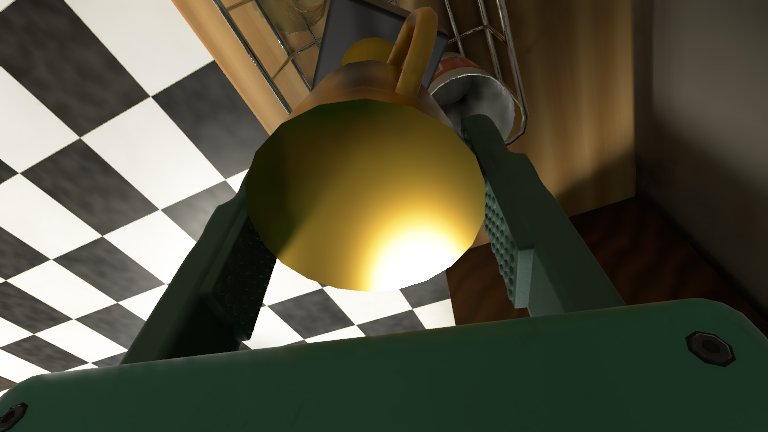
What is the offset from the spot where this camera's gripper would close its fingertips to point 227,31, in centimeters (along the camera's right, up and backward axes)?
(-15.8, 16.6, -21.6)

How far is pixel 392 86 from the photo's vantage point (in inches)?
3.86

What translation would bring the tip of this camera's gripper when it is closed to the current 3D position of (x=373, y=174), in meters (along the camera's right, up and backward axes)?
(0.002, -0.015, 0.049)

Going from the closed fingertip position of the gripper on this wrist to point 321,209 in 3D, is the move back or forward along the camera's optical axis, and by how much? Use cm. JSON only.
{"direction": "back", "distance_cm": 4.1}

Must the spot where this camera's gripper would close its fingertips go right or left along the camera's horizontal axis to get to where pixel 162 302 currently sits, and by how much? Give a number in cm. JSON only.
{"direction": "left", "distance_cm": 4.8}

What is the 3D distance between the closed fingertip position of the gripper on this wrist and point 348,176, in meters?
0.05

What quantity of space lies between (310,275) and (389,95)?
67 mm

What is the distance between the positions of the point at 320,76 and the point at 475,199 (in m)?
0.15

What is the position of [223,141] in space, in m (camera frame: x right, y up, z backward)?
(-0.424, 0.197, -0.913)

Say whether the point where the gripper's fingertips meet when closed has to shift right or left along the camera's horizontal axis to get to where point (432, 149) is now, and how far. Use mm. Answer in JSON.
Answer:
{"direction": "right", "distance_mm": 17}

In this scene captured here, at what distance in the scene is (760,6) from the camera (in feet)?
0.84

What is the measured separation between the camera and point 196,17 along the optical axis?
0.35 m

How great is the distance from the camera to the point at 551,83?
15.49 inches

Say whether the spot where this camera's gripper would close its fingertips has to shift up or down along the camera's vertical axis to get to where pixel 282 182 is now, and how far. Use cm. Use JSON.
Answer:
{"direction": "down", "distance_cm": 1.7}

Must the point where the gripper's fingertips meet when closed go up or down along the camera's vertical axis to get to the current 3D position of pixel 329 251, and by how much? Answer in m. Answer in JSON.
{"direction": "down", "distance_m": 0.038}

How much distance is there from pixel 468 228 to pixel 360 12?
0.15 meters

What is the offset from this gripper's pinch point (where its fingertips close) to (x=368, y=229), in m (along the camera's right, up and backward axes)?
(0.000, -0.031, 0.036)

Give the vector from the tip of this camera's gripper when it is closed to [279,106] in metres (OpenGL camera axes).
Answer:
(-0.120, 0.104, -0.266)

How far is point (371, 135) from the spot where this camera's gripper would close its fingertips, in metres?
0.06

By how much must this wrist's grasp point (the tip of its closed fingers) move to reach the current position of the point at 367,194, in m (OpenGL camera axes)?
(0.000, -0.020, 0.045)
